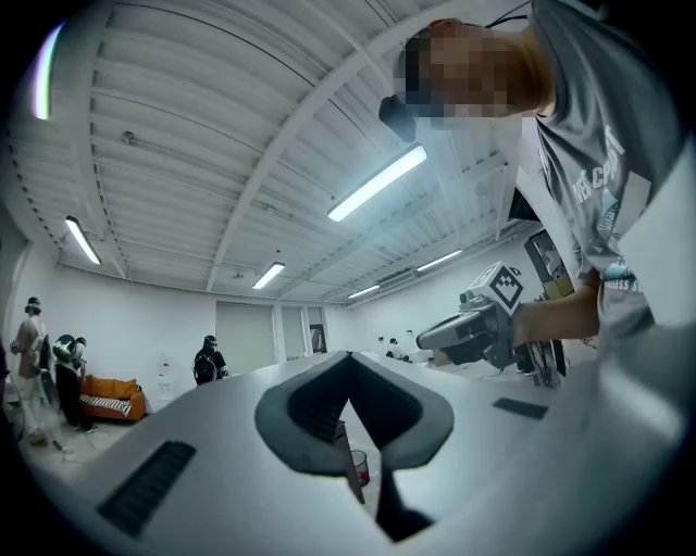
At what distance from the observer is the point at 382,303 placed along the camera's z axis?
5.640 meters

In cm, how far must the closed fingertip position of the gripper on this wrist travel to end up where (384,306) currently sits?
568.7

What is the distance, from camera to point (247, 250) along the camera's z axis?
8.067 ft

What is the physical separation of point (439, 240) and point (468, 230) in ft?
2.208

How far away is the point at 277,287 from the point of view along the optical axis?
4198 millimetres

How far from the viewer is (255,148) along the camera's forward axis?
3.656 ft

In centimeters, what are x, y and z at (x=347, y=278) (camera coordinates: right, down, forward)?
(-3.9, 3.5, 463.9)

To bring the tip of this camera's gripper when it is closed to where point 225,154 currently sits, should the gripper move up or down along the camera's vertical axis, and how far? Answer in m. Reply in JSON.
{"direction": "up", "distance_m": 1.165}

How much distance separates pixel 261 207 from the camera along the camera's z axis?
1771 millimetres

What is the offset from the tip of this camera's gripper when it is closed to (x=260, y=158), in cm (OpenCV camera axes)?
(-82.6, -116.4, 110.5)

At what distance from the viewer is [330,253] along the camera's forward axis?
10.431 ft

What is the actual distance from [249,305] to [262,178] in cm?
376.2

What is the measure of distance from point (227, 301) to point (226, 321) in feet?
1.696

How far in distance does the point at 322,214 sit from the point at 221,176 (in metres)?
1.294

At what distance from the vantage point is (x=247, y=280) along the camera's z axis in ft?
11.368

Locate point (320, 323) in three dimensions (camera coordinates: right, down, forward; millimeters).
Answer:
(-977, 1572, 5457)

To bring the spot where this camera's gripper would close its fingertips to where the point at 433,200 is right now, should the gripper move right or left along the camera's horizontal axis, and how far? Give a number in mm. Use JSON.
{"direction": "right", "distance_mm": 1200}

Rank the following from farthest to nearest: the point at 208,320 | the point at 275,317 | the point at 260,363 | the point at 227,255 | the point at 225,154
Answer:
the point at 275,317, the point at 260,363, the point at 208,320, the point at 227,255, the point at 225,154

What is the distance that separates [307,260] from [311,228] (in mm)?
972

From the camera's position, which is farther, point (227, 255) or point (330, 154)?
point (227, 255)

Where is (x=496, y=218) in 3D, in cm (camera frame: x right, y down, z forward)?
(319.5, -127.2, 273.5)

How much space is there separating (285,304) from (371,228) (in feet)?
11.503

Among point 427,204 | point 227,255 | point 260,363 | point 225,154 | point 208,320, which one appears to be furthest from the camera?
point 260,363

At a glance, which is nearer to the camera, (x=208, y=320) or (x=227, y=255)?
(x=227, y=255)

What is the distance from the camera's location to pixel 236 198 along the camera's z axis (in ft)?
5.006

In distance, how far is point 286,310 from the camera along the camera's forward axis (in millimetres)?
4829
